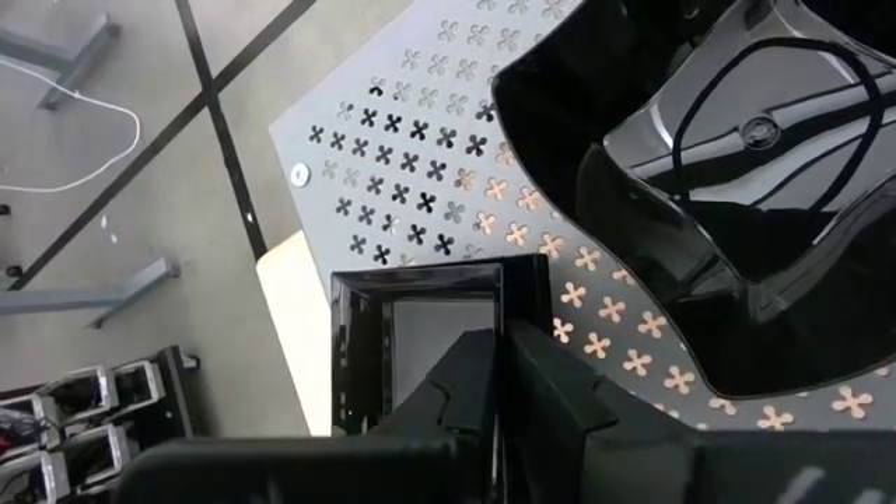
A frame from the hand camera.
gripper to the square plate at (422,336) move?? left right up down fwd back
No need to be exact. 2 cm left, 1 cm down, 2 cm forward.
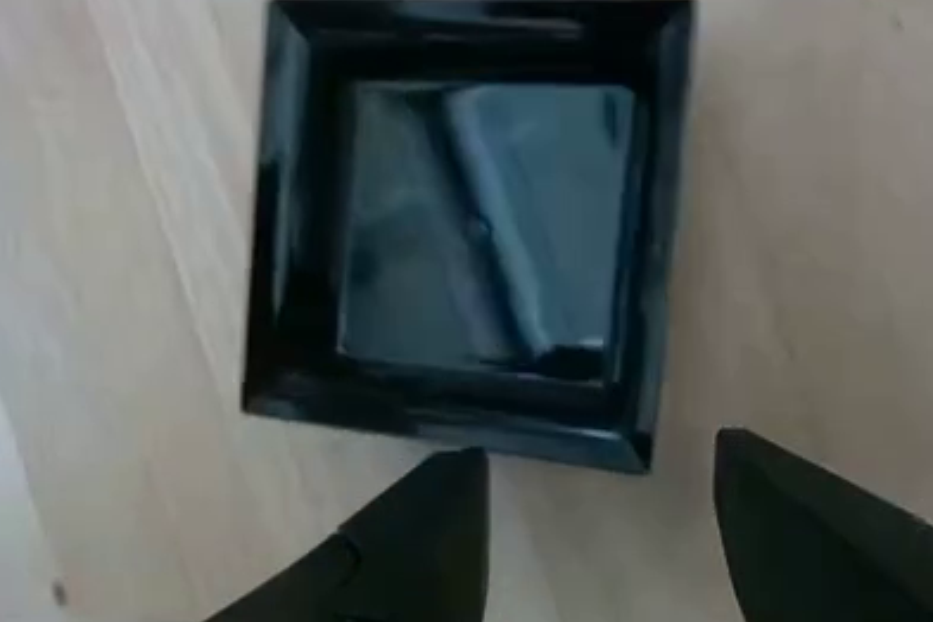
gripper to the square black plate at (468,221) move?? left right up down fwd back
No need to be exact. 2 cm left, 3 cm up, 1 cm forward.
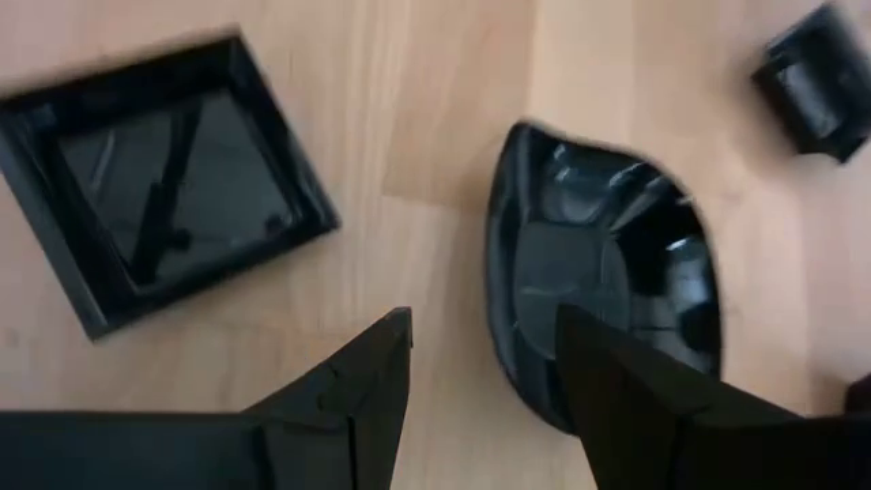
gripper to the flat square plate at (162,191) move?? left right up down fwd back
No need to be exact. 8 cm left, 3 cm up, 2 cm forward.
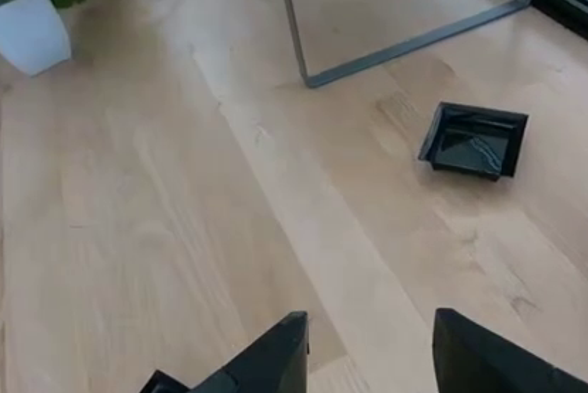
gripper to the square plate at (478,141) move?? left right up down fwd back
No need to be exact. 10 cm right, 1 cm up, 23 cm forward.
